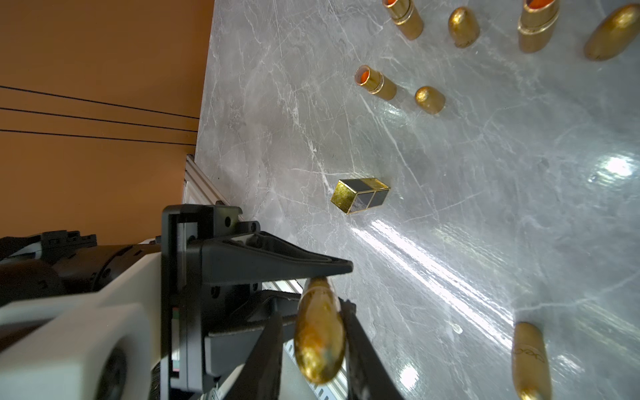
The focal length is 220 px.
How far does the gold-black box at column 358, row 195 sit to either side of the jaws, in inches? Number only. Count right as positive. +1.6
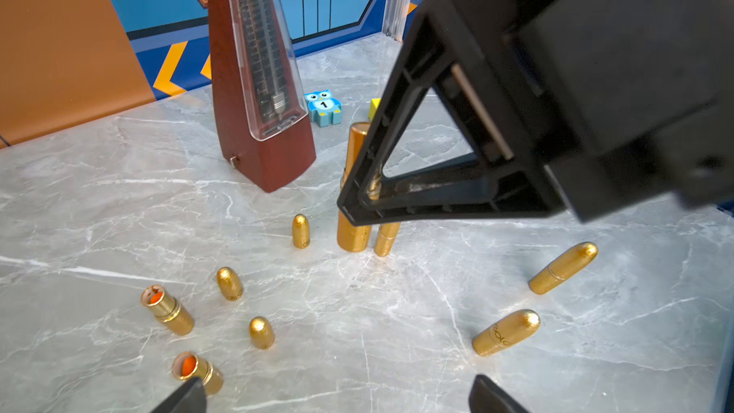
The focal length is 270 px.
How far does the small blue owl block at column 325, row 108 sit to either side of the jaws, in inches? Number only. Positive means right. -0.9
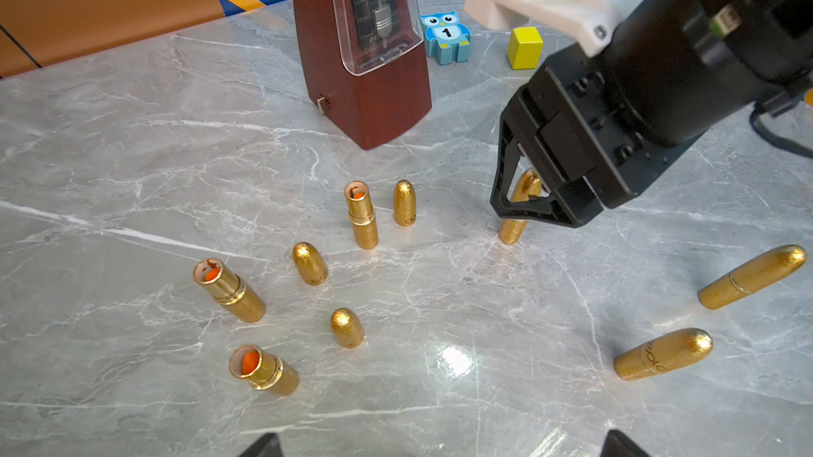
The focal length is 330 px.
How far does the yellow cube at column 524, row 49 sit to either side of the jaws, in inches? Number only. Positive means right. +3.6
